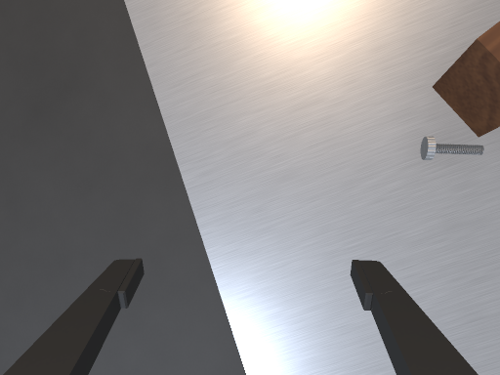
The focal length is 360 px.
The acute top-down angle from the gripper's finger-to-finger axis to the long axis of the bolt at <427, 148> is 4°.
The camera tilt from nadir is 10°.
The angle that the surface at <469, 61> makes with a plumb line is 0°.
